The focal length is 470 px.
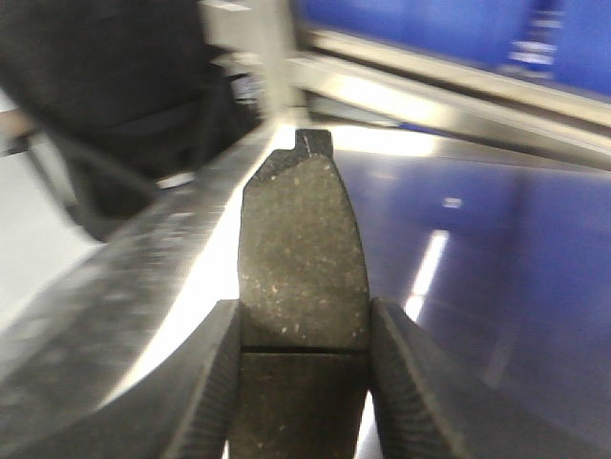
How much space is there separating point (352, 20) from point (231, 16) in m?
0.20

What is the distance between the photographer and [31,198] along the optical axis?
1614mm

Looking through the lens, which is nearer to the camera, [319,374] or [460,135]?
[319,374]

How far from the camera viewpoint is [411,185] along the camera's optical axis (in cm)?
50.3

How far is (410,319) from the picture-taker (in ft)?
0.35

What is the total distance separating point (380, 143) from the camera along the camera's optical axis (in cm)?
57.4

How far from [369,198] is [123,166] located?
2.220ft

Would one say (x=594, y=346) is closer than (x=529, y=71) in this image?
Yes

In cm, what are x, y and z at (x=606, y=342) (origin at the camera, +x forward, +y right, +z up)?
(33.2, 21.1, -9.0)

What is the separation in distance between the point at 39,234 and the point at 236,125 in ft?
2.99

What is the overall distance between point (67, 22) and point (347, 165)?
0.58 m

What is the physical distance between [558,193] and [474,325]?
0.19 metres

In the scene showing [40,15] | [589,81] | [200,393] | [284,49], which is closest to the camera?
[200,393]

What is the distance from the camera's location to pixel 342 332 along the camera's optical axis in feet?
0.37

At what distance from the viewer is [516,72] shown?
1.885 ft

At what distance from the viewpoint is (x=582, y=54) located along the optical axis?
53.5 cm

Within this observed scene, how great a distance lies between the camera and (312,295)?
0.393 feet

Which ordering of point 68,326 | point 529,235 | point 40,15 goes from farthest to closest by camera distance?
point 40,15 > point 529,235 > point 68,326

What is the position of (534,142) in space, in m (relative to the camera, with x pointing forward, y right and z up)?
(0.532, 0.256, 0.080)

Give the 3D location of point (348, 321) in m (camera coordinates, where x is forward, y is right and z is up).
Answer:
(0.114, 0.011, -0.026)

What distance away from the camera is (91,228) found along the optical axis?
1.09 m

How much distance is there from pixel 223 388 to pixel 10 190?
1.86 m

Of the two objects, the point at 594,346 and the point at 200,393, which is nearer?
the point at 200,393
